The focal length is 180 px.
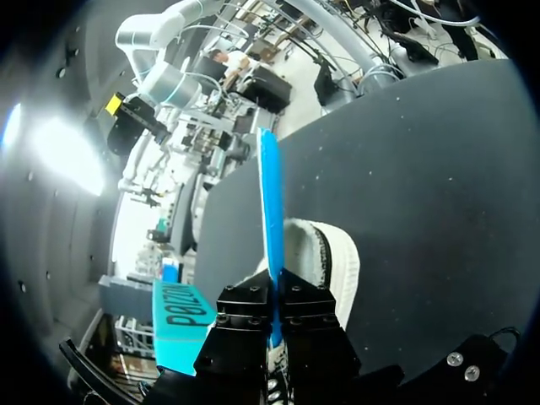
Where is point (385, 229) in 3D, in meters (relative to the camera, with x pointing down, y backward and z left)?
(0.020, -0.135, -0.097)

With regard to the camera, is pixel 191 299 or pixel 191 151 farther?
pixel 191 151

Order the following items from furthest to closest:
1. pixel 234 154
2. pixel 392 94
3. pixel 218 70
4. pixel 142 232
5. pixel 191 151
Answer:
pixel 142 232
pixel 191 151
pixel 234 154
pixel 218 70
pixel 392 94

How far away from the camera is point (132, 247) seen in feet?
11.926

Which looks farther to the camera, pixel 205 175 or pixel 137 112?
pixel 205 175

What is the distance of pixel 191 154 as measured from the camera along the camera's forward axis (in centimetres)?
340.3

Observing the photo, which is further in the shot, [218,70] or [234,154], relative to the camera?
[234,154]

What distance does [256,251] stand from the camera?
0.953 ft

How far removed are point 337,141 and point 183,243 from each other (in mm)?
1190

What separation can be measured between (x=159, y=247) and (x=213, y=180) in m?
4.452

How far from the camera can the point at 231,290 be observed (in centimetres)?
8.4

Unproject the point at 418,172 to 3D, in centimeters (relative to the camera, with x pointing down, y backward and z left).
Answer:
(-3.1, -11.8, -12.6)

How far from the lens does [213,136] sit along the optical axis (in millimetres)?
3456

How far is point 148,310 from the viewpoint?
1.132 meters

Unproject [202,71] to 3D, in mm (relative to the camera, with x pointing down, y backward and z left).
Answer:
(-1614, -1516, 863)

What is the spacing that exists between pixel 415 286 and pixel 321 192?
0.489ft

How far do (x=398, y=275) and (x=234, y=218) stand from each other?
1.148ft

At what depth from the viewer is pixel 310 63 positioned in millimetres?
1798

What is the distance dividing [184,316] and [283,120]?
2066mm

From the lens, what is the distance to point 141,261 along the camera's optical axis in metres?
3.967

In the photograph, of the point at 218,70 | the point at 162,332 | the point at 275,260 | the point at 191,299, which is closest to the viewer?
the point at 275,260

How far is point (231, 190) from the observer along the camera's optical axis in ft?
1.533

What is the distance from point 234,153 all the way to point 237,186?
197.3 centimetres
